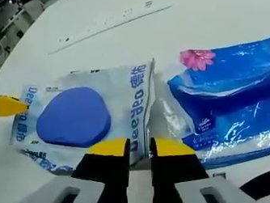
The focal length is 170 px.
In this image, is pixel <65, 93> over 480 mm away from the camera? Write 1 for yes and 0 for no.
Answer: 0
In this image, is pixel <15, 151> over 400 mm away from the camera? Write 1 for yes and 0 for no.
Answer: 0
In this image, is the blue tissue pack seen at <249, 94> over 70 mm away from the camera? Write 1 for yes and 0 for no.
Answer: 1
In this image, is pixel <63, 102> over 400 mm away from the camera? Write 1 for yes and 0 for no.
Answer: 0
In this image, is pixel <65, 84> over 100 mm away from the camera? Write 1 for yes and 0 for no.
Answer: 1
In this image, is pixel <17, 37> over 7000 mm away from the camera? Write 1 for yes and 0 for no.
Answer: 0
